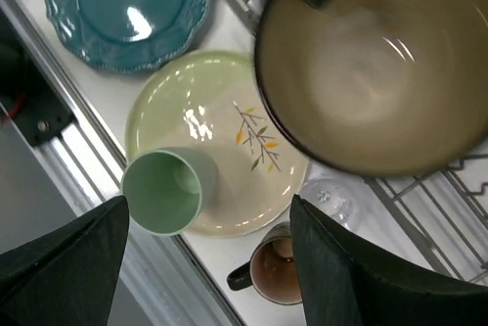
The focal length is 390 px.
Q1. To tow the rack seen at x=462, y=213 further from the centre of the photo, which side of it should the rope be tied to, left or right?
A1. right

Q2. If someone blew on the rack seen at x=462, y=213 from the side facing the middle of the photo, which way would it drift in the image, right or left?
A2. right

